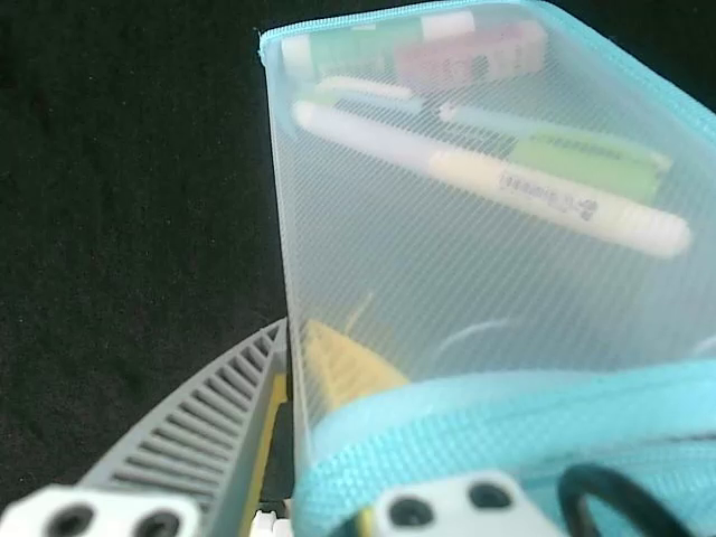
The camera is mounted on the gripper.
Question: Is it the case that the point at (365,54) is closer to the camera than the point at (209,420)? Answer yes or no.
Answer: no

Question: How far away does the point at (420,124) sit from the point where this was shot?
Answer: 198 millimetres

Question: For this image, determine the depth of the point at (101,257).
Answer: 240 millimetres

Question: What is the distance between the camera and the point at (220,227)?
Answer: 235 millimetres

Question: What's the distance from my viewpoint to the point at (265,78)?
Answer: 212 millimetres

